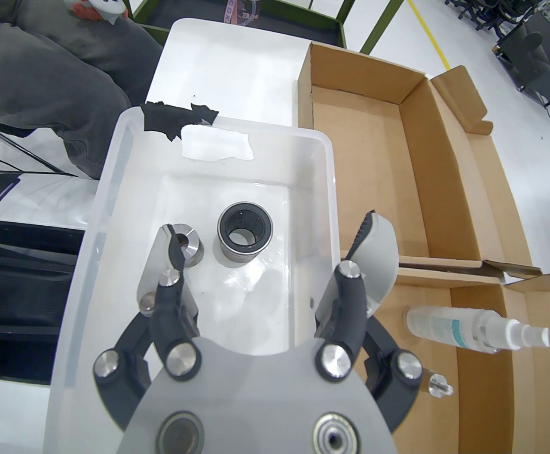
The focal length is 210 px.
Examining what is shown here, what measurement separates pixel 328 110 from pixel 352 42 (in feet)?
6.106

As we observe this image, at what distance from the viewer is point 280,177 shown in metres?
0.277

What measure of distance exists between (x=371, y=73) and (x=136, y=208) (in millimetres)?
415

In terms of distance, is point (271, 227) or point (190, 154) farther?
point (190, 154)

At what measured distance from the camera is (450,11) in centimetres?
251.1

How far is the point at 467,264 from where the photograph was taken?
0.221 meters

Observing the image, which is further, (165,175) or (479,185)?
(479,185)

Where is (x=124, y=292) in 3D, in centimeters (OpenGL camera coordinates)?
(-15.5, -8.0, -21.9)

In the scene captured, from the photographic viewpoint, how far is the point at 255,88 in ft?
1.124

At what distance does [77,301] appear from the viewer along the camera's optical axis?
129mm

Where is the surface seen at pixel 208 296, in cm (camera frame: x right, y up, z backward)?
(-6.7, -8.8, -23.3)

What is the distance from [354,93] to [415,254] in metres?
0.300

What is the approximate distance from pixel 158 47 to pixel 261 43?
11.98 inches

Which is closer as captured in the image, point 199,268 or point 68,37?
point 199,268

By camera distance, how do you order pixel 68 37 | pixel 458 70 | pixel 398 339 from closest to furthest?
pixel 398 339, pixel 458 70, pixel 68 37

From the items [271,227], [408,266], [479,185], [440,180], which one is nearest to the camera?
[271,227]

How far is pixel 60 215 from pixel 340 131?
60.7cm

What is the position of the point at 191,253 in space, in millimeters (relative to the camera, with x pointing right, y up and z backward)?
(-72, -33, -194)

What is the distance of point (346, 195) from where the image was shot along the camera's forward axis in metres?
0.300

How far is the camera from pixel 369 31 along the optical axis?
1698 mm

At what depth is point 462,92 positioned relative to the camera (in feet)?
1.141

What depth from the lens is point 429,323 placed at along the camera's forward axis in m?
0.219

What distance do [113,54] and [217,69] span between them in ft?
1.039
